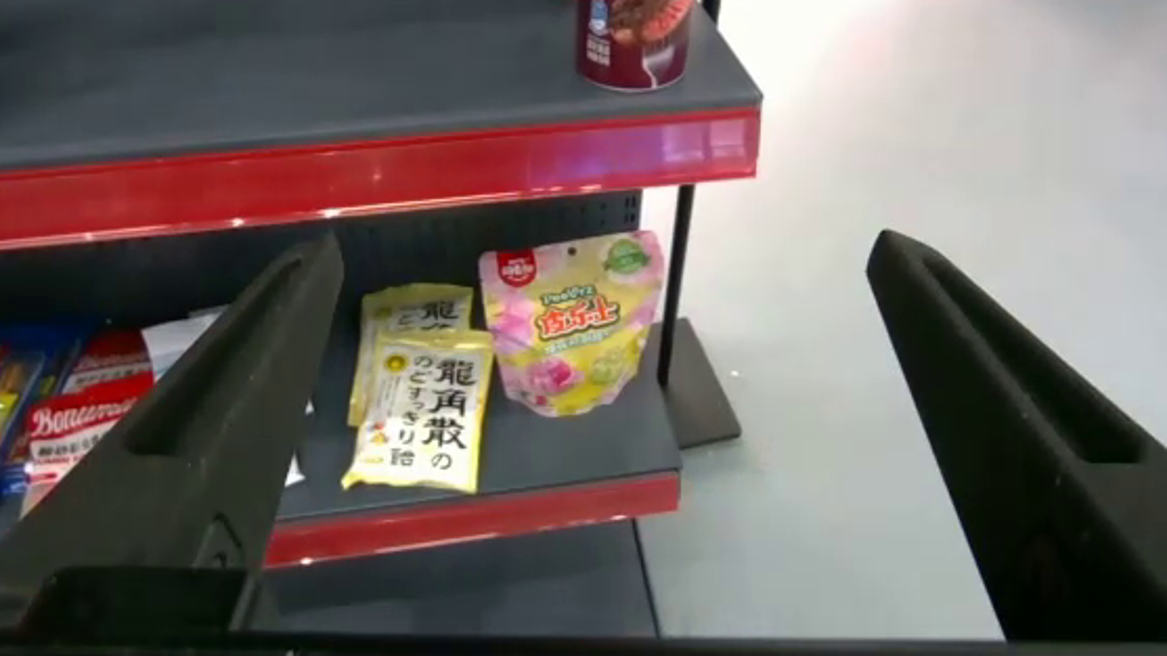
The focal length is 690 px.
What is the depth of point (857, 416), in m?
1.406
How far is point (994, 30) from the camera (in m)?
2.416
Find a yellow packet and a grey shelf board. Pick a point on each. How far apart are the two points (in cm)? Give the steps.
Yellow packet: at (417, 439), depth ≈ 70.6 cm
Grey shelf board: at (93, 68), depth ≈ 43.8 cm
Difference across the image ≈ 33.5 cm
Depth difference = 70.6 - 43.8 = 26.8 cm
Total distance = sqrt(difference across the image^2 + depth difference^2) = sqrt(33.5^2 + 26.8^2) = 42.9 cm
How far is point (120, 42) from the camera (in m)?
0.465
